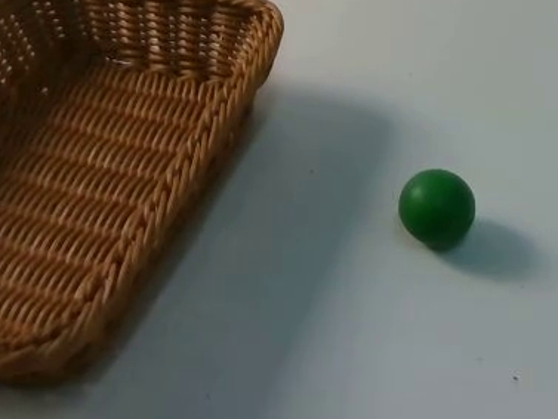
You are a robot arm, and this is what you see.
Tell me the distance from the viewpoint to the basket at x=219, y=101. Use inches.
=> ~20.3 in
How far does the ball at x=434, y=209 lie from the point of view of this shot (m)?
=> ~0.486 m
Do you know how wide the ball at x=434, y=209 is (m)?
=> ~0.043 m
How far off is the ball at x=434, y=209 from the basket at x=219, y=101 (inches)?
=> ~5.5 in
